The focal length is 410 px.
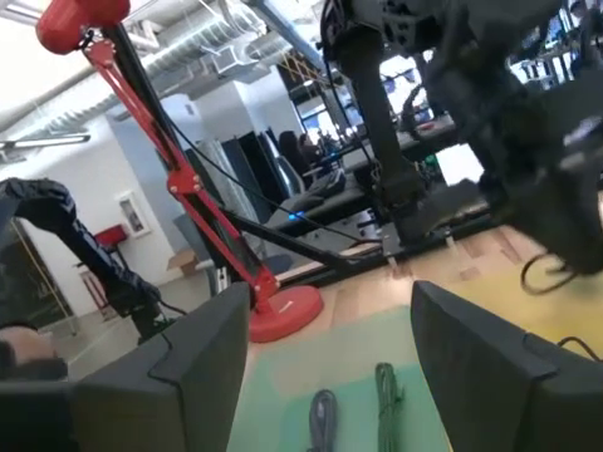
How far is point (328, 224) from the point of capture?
1203 mm

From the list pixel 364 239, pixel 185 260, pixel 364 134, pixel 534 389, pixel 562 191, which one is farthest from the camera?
pixel 185 260

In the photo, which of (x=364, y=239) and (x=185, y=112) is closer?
(x=364, y=239)

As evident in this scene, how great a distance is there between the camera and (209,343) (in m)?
0.069

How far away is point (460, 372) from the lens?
0.081 metres

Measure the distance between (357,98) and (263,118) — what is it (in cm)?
471.1

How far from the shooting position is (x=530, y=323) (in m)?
0.423

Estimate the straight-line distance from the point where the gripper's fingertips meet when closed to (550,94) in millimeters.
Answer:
247

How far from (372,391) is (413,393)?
4.8 cm

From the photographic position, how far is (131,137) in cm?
501.3

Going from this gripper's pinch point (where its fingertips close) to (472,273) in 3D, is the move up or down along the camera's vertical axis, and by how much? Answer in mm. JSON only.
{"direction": "down", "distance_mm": 49}

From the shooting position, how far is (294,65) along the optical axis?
5100 millimetres

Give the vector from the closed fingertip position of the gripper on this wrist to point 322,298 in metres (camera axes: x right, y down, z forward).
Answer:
(0.029, 0.114, 0.640)

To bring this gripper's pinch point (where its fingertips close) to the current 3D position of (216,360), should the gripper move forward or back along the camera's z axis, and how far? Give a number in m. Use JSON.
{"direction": "back", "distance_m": 0.035}

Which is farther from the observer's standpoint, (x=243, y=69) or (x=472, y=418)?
(x=243, y=69)

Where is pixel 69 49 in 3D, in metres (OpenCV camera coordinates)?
(-0.340, -0.259, 0.587)

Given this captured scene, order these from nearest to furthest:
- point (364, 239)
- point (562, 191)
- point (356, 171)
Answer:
point (562, 191) < point (364, 239) < point (356, 171)

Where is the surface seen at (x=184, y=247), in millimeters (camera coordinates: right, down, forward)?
(-1476, 277, 5081)

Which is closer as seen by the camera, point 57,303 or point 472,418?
point 472,418

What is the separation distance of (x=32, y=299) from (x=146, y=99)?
547.6 cm

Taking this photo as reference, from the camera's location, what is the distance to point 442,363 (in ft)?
0.289

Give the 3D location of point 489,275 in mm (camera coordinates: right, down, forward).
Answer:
(259, 68, 561)

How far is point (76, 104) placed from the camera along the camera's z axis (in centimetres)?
435.8

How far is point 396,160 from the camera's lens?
689 millimetres

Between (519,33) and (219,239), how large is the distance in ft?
1.750

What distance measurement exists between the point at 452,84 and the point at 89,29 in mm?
540

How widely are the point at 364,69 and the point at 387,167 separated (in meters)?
0.165
